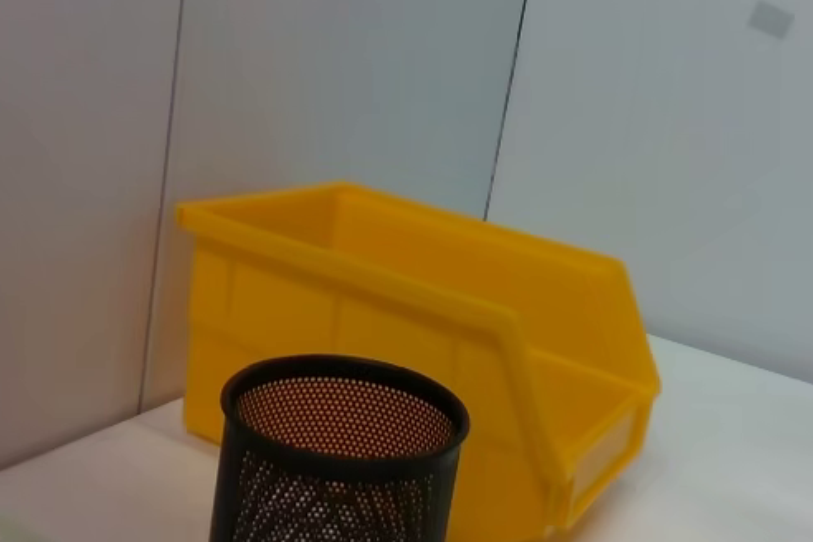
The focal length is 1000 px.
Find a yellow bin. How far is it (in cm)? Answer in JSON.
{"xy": [438, 308], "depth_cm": 42.0}
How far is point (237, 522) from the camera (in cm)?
31.6
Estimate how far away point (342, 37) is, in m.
0.608
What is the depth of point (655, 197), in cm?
81.2
